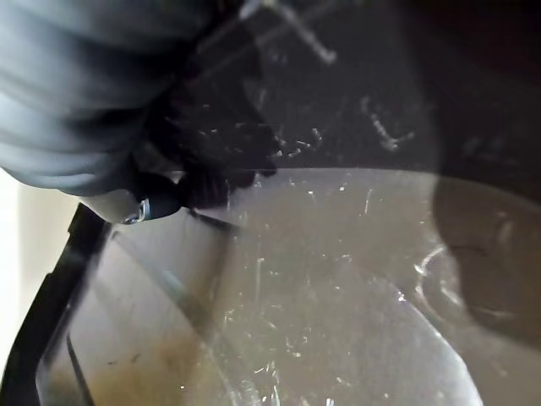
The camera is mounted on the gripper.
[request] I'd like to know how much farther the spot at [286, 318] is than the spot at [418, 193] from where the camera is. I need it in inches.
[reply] 0.9 in
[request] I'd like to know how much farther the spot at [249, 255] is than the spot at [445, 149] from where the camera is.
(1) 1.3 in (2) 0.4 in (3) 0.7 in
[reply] 1
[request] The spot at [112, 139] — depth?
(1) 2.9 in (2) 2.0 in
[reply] 1
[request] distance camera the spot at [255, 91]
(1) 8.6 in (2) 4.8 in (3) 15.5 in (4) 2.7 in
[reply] 4
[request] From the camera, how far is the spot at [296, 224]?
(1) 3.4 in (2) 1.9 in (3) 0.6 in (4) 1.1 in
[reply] 1
